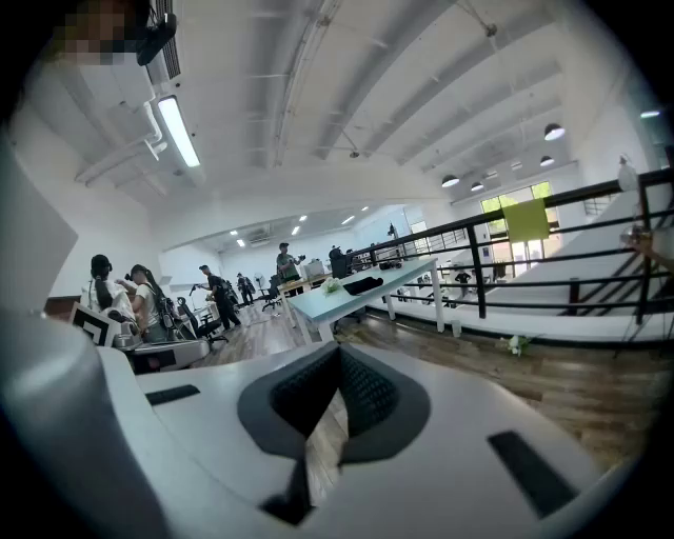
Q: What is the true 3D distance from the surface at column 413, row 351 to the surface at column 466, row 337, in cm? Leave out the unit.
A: 49.9
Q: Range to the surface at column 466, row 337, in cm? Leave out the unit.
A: 112.5
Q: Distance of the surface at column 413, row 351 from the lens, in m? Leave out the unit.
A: 1.262
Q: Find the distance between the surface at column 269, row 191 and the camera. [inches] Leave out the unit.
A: 121.9
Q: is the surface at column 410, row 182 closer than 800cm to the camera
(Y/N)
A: Y.
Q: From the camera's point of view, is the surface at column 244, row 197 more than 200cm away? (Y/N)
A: Y.
